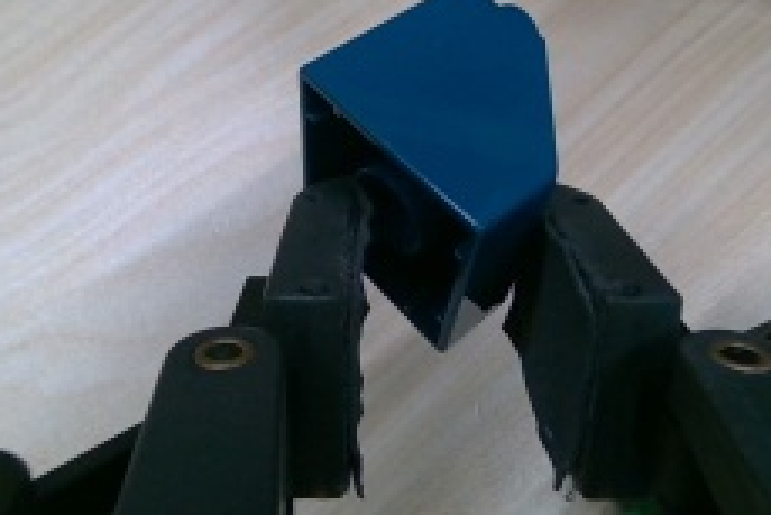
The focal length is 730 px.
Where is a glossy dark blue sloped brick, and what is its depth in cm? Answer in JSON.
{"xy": [425, 112], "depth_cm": 9.6}
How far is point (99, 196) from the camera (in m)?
0.163
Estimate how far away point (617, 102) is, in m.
0.175
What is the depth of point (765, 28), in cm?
18.4
